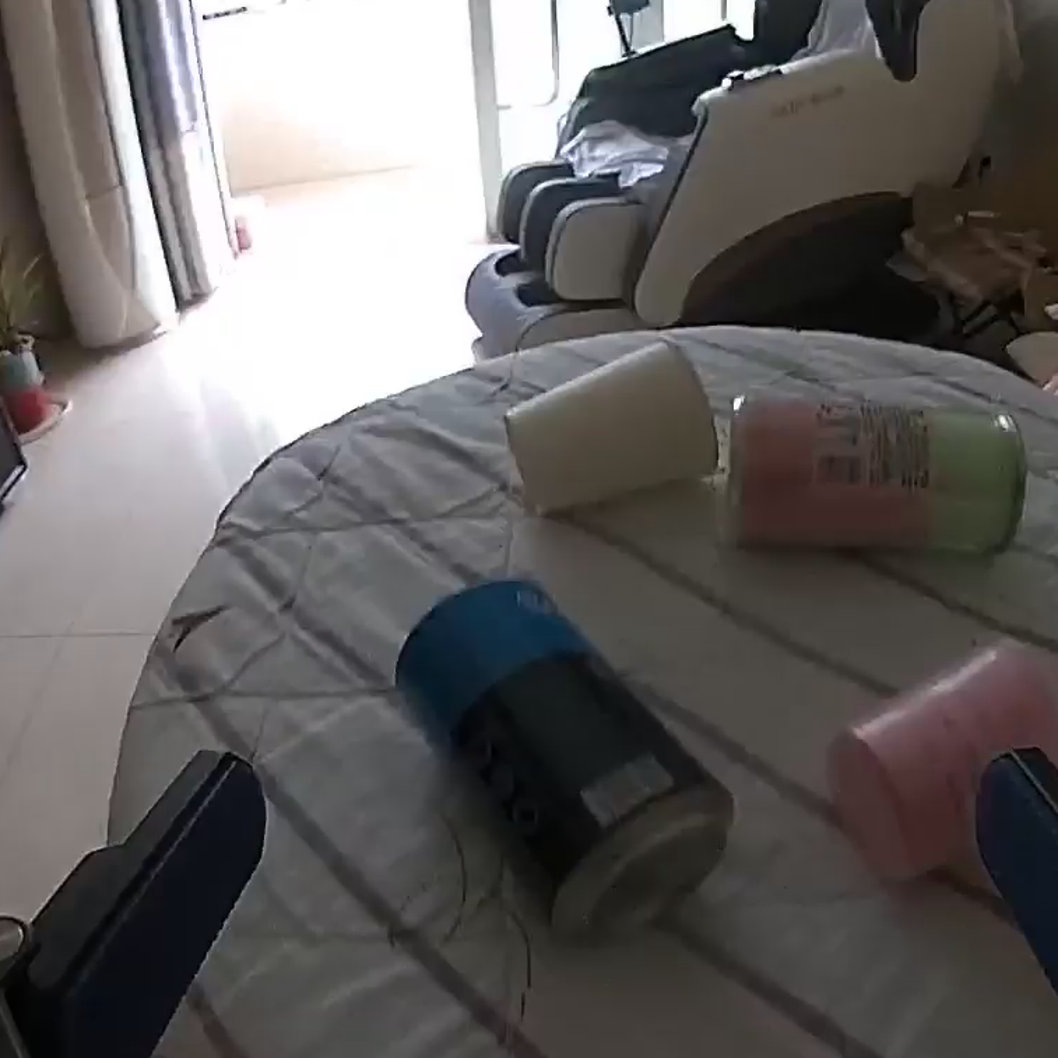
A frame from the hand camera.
[request] To centre the pink cup at (909, 763) in the photo, should the pink cup at (909, 763) be slid right or left, as seen from the camera?
[reply] left
[request] To crop this photo so the white paper cup at (621, 429) stays in but the pink cup at (909, 763) is cut off, which side should I trim from, right or left?
[reply] right
